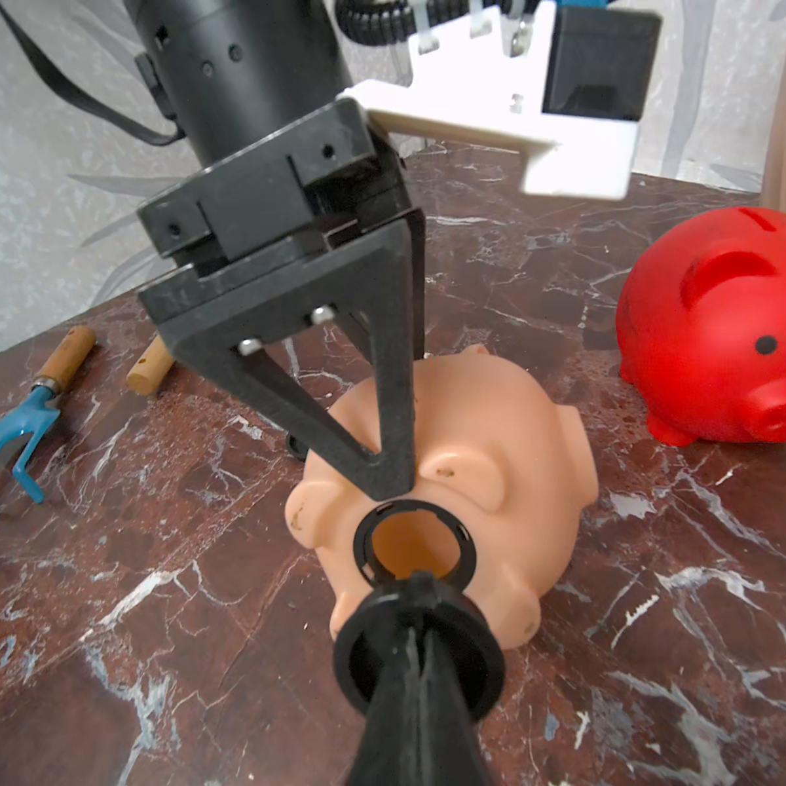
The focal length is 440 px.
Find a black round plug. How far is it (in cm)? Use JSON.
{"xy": [363, 654], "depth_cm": 9.4}
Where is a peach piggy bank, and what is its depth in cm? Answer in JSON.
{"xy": [479, 435], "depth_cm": 14.9}
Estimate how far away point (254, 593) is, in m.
0.233
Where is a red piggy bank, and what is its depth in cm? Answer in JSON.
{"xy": [751, 340], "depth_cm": 18.4}
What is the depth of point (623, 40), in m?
0.120
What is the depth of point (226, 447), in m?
0.312
